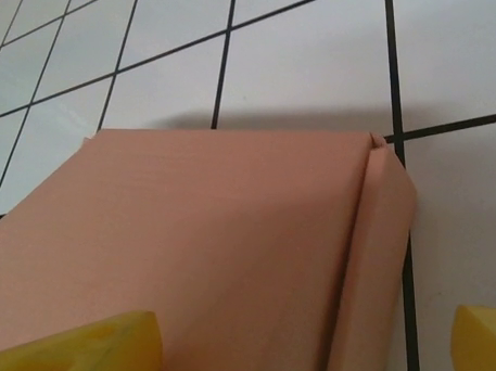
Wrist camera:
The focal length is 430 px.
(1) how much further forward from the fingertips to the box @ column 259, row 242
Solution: The box @ column 259, row 242: 29 mm.
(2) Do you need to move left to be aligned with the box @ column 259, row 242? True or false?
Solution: true
